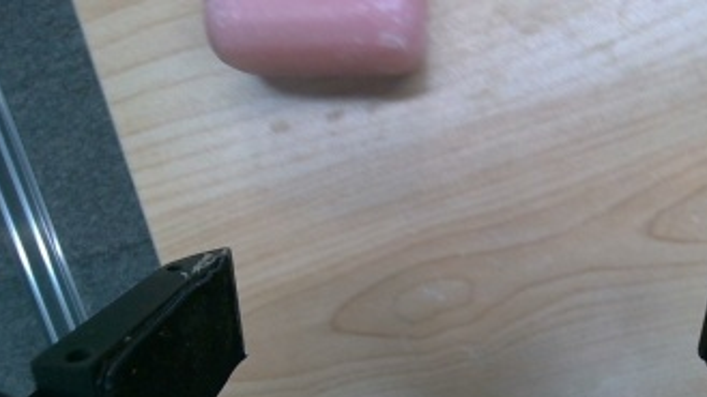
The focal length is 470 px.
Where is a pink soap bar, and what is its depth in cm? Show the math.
Location: (280, 37)
Opposite edges: (209, 38), (424, 38)
Apparent size = 424 - 209 = 215 px
Real size ≈ 5.1 cm
Depth = focal length × real size / apparent size = 470 × 5.1 / 215 = 11.1 cm
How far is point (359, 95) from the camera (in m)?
0.136
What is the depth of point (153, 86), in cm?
13.9
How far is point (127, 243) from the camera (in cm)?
82.9
